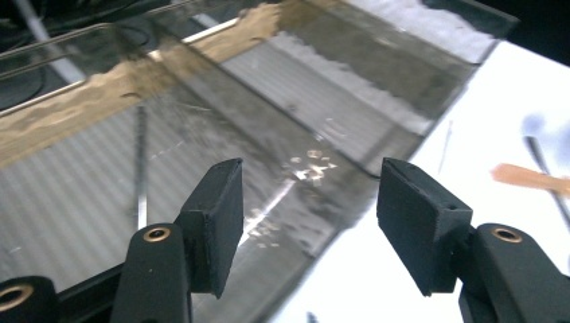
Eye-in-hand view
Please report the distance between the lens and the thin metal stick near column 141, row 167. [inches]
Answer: roughly 10.0 inches
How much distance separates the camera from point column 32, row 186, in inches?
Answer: roughly 9.1 inches
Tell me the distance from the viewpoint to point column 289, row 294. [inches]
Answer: roughly 8.1 inches
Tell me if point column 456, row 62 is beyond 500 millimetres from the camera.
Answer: no
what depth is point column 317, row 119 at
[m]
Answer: roughly 0.315 metres
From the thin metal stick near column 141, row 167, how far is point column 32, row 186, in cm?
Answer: roughly 8.1 centimetres
